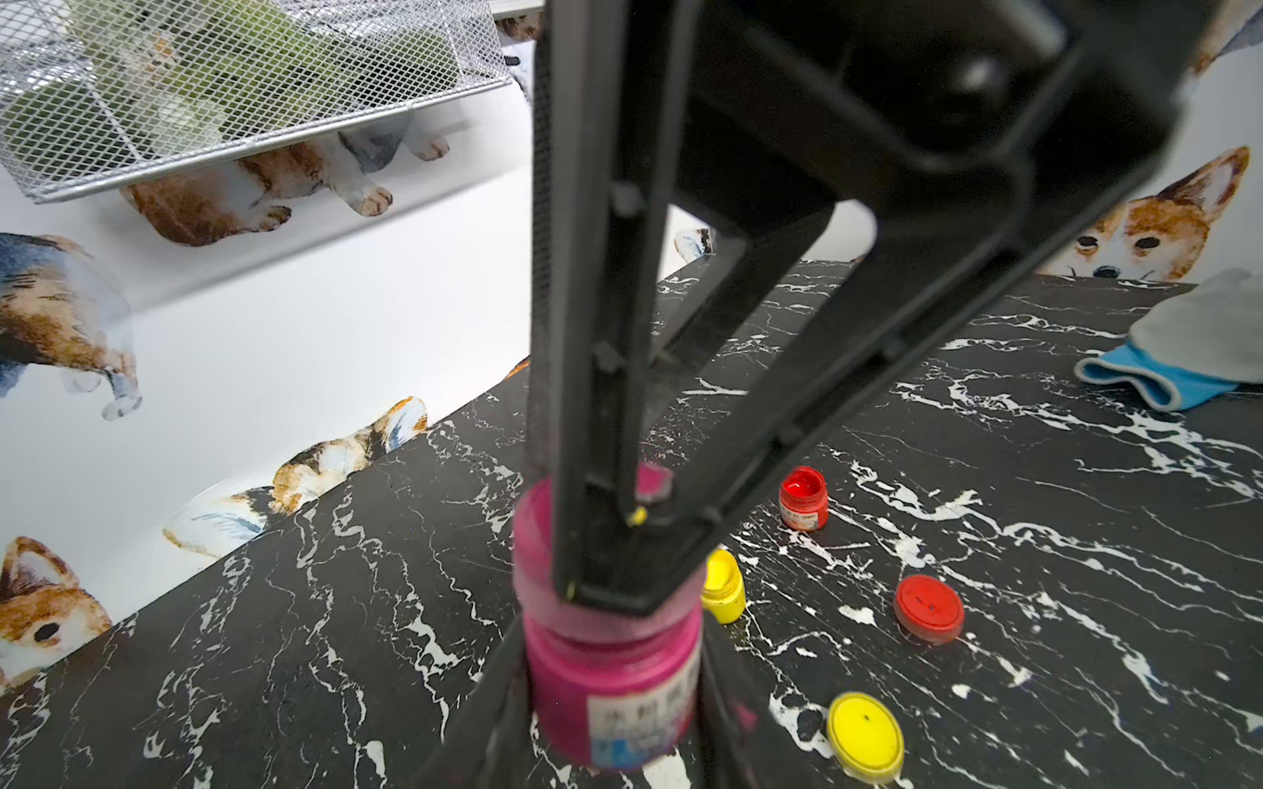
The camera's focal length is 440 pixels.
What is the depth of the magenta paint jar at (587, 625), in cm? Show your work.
True span ~ 3.0 cm
Opposite edges: (522, 621), (701, 633)
Span in pixels = sqrt((701 - 522)**2 + (633 - 621)**2) = 179 px
Depth = focal length * true span / span in pixels = 440 * 3.0 / 179 = 7.4 cm
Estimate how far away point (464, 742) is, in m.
0.062
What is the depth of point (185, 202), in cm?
43.3
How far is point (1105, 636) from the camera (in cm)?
23.2
